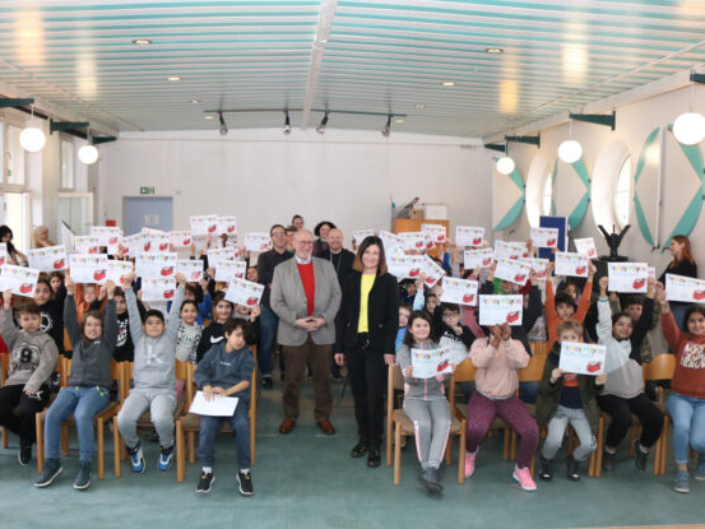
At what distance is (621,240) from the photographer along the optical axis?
8652 millimetres

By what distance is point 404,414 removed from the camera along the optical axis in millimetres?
4805

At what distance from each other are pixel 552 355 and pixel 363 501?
162cm

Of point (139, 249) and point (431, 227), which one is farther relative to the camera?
point (431, 227)

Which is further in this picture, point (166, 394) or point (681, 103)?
point (681, 103)

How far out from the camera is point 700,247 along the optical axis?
23.9 ft

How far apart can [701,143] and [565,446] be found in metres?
3.74

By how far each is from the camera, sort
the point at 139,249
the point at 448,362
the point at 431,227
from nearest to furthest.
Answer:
the point at 448,362 → the point at 139,249 → the point at 431,227

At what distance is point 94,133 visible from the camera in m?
12.6

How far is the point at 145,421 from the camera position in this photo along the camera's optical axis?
4750mm

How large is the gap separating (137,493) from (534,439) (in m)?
2.52

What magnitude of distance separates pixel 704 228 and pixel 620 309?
2.03 m

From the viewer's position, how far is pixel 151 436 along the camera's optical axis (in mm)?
5335

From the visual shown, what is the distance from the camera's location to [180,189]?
13.3 metres

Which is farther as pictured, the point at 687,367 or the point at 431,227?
the point at 431,227

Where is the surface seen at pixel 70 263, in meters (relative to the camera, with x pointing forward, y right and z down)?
(4.97, -1.99, -0.01)

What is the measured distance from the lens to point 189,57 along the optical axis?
22.5 feet

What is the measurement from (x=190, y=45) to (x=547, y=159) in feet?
22.9

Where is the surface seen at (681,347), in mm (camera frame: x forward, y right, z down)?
(5035, 2291, 578)

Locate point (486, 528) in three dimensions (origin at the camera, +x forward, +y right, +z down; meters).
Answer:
(3.98, 0.74, 1.47)

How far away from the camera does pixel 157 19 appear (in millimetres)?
5419

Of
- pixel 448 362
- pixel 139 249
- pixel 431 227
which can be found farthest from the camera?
pixel 431 227

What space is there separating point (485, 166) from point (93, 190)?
733 centimetres
